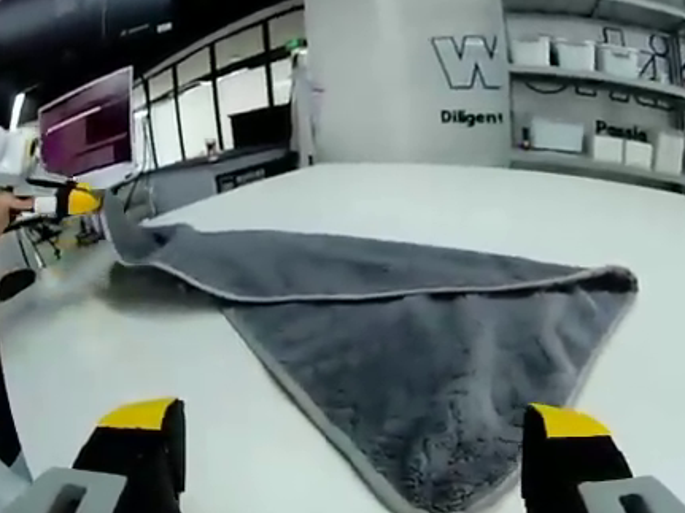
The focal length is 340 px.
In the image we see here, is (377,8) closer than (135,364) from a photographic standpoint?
No

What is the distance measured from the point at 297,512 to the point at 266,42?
4.43 meters

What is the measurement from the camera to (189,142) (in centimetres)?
478.2

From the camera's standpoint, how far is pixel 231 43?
146.54 inches

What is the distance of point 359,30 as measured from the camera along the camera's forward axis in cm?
239.7

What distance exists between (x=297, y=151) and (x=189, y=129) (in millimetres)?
3021

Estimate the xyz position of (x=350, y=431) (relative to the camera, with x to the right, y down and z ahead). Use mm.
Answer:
(4, 100, 174)

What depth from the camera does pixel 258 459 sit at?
0.16 meters

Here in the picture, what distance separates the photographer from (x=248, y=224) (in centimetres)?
60.1

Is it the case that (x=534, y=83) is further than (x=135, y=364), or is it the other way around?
(x=534, y=83)

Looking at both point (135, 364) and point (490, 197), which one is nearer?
point (135, 364)

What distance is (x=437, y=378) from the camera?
201mm

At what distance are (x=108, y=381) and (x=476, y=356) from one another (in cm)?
29.1

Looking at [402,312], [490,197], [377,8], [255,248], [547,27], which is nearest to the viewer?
[402,312]

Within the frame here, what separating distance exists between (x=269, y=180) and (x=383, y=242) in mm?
741

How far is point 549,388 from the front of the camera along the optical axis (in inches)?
6.74

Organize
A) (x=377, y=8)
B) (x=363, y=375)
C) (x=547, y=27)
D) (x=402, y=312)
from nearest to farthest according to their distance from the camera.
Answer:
1. (x=363, y=375)
2. (x=402, y=312)
3. (x=547, y=27)
4. (x=377, y=8)

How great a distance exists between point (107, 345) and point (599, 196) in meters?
0.96

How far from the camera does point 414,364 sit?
0.22 metres

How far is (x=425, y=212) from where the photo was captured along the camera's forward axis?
576mm

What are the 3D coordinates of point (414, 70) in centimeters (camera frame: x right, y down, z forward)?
(59.1, -154.7, 244.8)

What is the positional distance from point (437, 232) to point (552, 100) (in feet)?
7.96

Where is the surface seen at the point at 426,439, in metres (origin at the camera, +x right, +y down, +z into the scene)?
(0.045, 0.098, 0.158)
